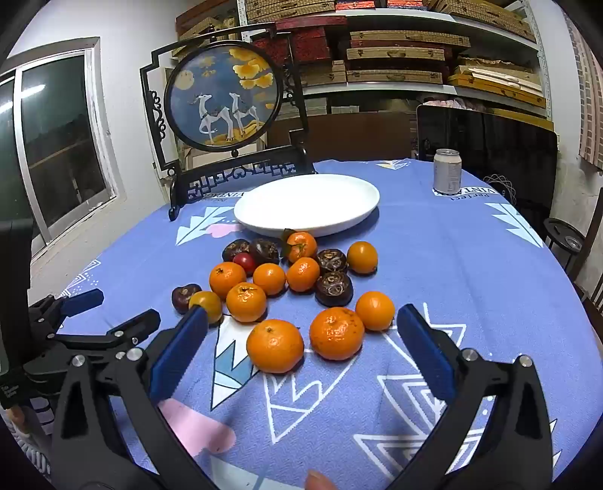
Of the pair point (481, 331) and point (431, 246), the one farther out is point (431, 246).
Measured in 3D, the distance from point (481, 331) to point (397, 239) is 7 inches.
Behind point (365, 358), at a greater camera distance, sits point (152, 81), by 34 inches.
